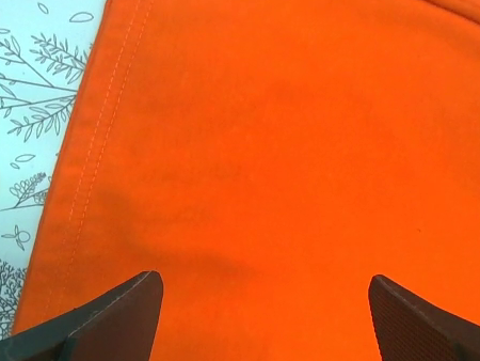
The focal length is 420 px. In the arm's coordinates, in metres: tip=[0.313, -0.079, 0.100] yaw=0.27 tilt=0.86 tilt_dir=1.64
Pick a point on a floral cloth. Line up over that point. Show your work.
Floral cloth: at (12, 34)
Spot straight below the gripper: (231, 260)
Gap right in the image ≈ -0.108 m
Gap up in the image ≈ 0.114 m
Image right, in the arm's axes = (cos(yaw), sin(yaw)) = (cos(0.27), sin(0.27)) = (0.964, 0.267)
Image up, in the arm's axes = (-sin(yaw), cos(yaw)) = (-0.267, 0.964)
Move = gap right · image right + gap up · image up = -0.108 · (0.964, 0.267) + 0.114 · (-0.267, 0.964) = (-0.135, 0.081) m
Target = tip + move = (0.313, -0.079) + (-0.135, 0.081) = (0.178, 0.002) m
Length of the move = √((-0.135)² + 0.081²) = 0.157 m
Lined up before moving (within 0.02 m)? 0.157 ≥ 0.02, so no
